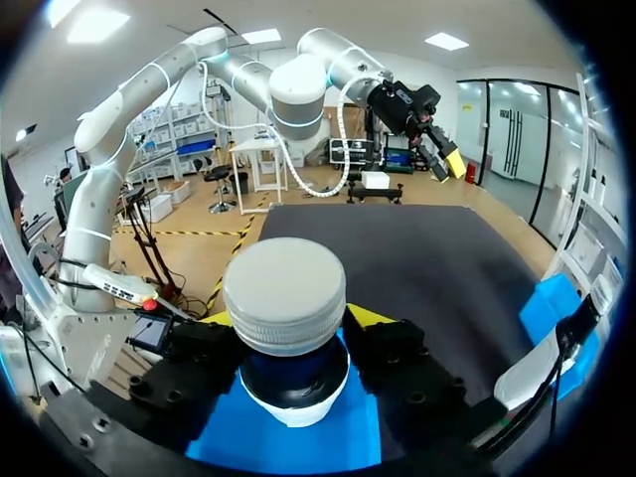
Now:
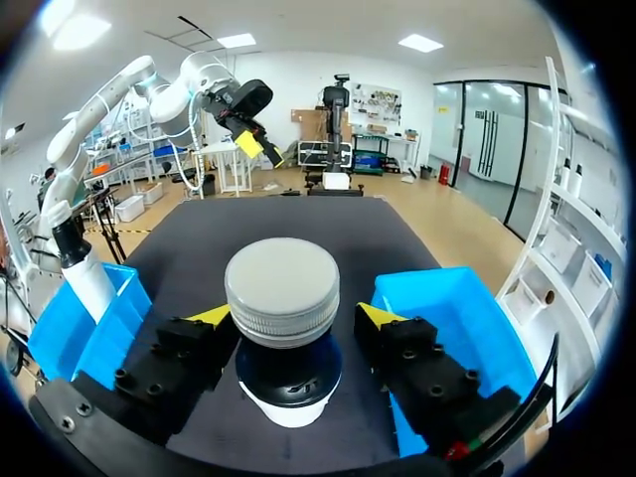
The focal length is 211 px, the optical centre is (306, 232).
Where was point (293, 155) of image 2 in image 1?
[323, 152]
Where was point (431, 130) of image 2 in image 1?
[456, 128]
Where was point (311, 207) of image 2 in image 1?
[427, 219]
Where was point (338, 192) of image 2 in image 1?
[378, 191]
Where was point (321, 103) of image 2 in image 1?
[349, 100]
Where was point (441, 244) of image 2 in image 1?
hidden
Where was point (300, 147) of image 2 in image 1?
[332, 145]
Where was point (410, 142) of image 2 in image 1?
hidden
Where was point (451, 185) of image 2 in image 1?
[477, 183]
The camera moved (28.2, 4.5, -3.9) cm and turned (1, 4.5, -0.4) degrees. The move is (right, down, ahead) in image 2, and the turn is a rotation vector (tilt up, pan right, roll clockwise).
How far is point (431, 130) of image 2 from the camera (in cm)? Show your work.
In image 1: (456, 128)
Lens distortion: too large to triangulate
Depth by eye ≈ 376.9 cm
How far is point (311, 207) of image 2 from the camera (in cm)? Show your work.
In image 1: (427, 219)
Lens distortion: too large to triangulate
Depth by eye ≈ 58.1 cm
